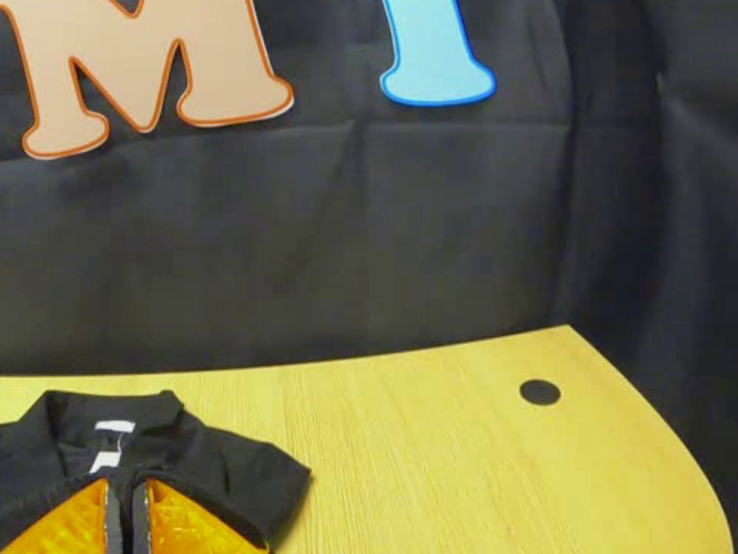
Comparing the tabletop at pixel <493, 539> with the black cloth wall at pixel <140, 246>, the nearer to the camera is the tabletop.
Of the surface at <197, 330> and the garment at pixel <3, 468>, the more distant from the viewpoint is the surface at <197, 330>.
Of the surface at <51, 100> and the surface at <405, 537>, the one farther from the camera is the surface at <51, 100>.
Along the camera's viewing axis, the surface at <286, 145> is 64 cm out.
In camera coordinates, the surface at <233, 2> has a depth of 55 cm.
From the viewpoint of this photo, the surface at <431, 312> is 78 cm away.
